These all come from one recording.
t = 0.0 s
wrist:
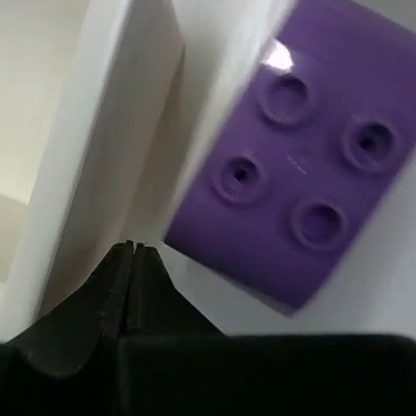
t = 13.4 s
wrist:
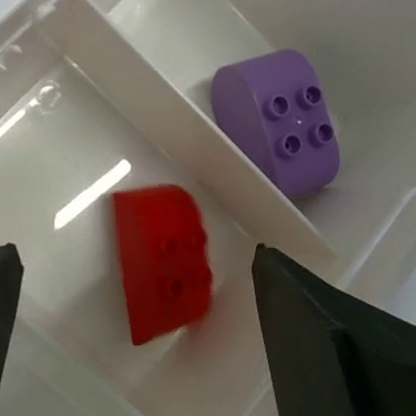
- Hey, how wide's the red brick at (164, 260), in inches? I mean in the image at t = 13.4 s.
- 1.4 in
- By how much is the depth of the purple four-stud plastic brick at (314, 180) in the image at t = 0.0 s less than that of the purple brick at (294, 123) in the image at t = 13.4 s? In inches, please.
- 4.6 in
